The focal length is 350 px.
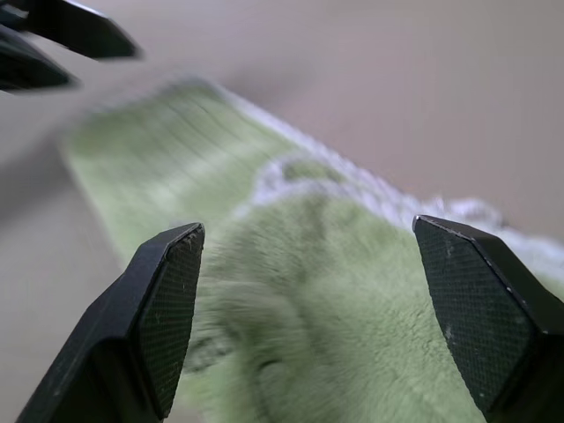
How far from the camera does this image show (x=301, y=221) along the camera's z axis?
13.5cm

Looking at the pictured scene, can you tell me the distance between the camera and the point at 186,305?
3.29 inches

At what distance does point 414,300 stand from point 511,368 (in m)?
0.044

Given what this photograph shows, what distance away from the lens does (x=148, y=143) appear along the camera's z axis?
215 millimetres

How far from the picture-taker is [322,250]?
0.126 m

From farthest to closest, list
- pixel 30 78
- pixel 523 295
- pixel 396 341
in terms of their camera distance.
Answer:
1. pixel 30 78
2. pixel 396 341
3. pixel 523 295

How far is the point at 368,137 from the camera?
7.00 inches

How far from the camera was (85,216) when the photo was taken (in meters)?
0.186

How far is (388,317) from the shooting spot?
0.104m

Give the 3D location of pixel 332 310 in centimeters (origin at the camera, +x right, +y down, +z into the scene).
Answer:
(1.7, 3.1, 10.9)

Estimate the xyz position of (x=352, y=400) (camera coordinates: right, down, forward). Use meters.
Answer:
(0.020, 0.051, 0.094)

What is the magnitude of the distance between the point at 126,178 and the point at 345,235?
0.135m

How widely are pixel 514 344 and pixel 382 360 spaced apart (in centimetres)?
4.3

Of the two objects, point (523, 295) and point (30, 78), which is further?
point (30, 78)

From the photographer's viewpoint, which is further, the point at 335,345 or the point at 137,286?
the point at 335,345

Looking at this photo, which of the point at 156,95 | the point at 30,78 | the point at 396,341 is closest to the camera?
the point at 396,341

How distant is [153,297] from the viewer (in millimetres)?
65

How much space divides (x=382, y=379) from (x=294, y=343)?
1.03 inches

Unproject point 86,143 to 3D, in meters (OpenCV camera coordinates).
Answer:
(-0.128, -0.046, 0.231)

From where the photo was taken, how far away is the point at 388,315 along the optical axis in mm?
105

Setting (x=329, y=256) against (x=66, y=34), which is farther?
(x=66, y=34)

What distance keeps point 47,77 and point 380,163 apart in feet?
0.535
